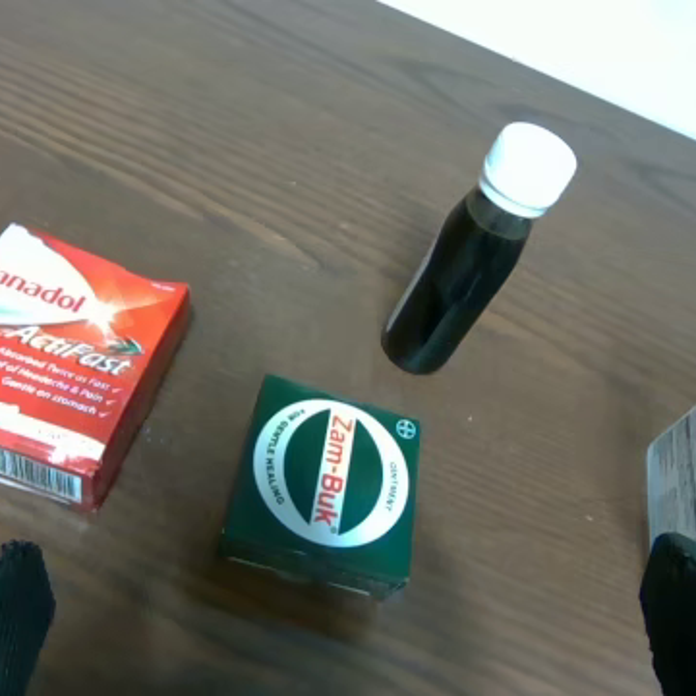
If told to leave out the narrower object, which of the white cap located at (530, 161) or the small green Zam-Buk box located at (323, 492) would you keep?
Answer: the small green Zam-Buk box
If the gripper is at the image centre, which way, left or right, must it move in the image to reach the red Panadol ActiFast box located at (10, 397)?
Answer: left
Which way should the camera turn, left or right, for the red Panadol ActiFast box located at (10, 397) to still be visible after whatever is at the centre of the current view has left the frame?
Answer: left
